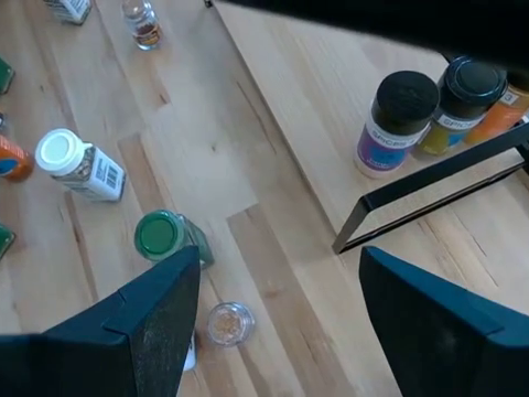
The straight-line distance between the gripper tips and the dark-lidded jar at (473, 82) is 24.4cm.
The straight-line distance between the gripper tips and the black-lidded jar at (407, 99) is 20.7cm.
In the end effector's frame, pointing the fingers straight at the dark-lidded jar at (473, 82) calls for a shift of 15.6cm to the right and 4.5cm up.
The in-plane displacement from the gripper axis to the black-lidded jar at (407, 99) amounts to 10.6cm to the right and 3.3cm up.
